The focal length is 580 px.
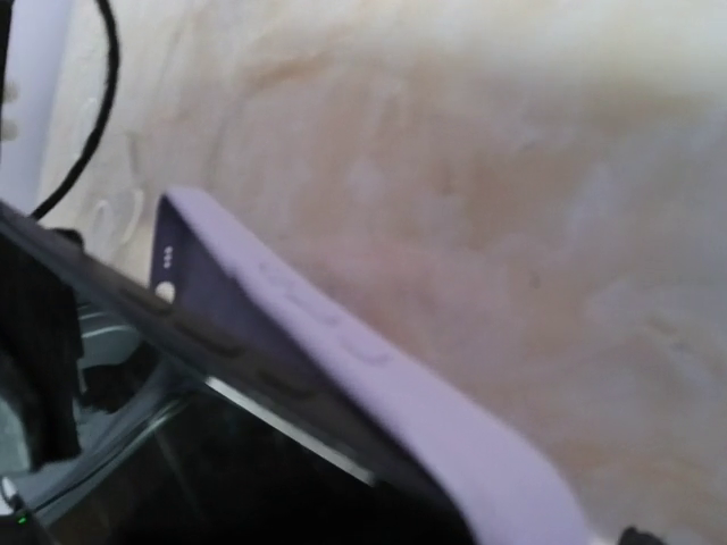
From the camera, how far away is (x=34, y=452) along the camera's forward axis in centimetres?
9.7

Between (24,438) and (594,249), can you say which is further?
(594,249)

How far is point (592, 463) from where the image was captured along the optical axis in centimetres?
11.3

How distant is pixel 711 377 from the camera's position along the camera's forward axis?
0.097 metres

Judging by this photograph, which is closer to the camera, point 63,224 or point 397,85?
point 397,85

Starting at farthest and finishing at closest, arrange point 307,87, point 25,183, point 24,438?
point 25,183 > point 307,87 > point 24,438

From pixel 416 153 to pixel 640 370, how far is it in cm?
8.4

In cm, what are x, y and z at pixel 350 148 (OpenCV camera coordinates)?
(-0.2, -4.0, 18.3)

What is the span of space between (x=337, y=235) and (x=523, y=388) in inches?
3.17

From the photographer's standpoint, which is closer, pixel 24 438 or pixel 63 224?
pixel 24 438

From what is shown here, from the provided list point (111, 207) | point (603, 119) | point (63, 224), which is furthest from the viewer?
point (63, 224)

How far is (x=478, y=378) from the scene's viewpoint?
5.42 inches

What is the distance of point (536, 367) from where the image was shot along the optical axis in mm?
126

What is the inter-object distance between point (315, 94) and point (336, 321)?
14.3 centimetres

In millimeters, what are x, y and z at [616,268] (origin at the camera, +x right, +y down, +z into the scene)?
(53, -1, 114)

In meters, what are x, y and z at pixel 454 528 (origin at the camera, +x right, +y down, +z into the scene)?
(0.008, 0.021, 0.045)

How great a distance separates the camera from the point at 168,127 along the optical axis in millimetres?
303

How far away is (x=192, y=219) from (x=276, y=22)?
0.128 meters

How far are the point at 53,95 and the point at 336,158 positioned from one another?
0.587 metres

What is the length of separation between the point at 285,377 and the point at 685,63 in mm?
100

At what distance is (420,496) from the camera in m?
0.047

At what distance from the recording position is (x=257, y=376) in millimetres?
64

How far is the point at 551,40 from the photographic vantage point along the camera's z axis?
12.9 centimetres
